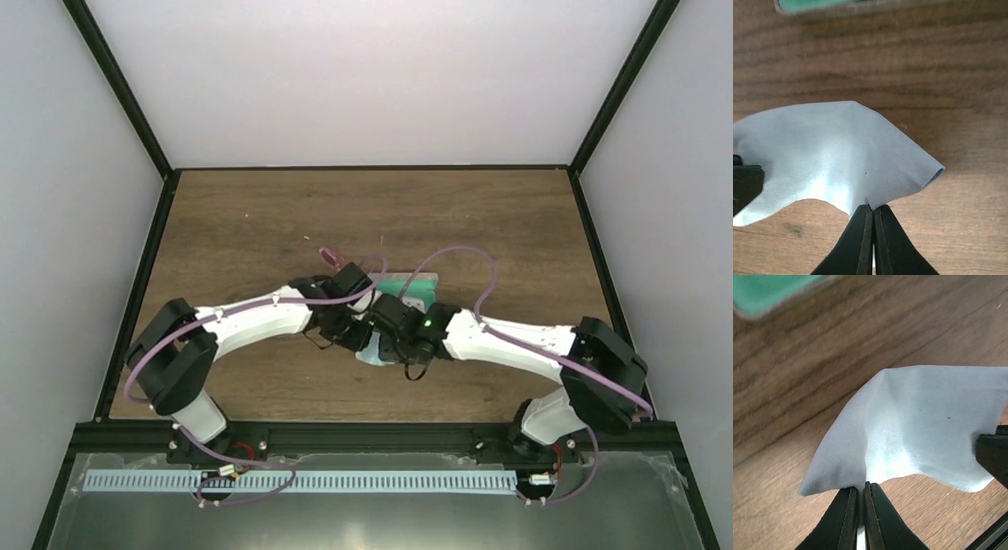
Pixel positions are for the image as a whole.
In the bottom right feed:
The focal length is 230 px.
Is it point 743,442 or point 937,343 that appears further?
point 937,343

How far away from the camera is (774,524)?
0.432 ft

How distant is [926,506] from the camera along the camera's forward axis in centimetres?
17.4

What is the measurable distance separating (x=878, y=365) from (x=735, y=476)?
0.104 meters

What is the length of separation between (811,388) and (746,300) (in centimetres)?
5.1

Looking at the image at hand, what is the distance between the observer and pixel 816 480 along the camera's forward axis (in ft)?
0.273

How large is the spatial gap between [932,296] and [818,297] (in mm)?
72

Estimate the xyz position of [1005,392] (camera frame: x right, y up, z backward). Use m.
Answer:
(0.060, 0.009, -0.101)

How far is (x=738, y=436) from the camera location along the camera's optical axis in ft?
0.380

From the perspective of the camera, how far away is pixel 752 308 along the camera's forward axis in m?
0.094

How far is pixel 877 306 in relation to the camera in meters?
0.130

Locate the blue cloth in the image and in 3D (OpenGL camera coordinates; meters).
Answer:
[920, 424], at (0.026, -0.006, -0.118)

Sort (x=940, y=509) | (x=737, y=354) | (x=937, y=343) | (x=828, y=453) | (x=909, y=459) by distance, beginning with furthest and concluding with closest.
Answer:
(x=940, y=509)
(x=937, y=343)
(x=909, y=459)
(x=737, y=354)
(x=828, y=453)

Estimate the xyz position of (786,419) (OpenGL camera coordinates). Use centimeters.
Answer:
(-4.7, -0.4, -12.3)

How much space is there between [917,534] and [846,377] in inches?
5.30

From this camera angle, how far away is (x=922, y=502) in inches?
6.75

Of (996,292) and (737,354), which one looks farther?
(996,292)

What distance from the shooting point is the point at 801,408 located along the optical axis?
0.412 ft
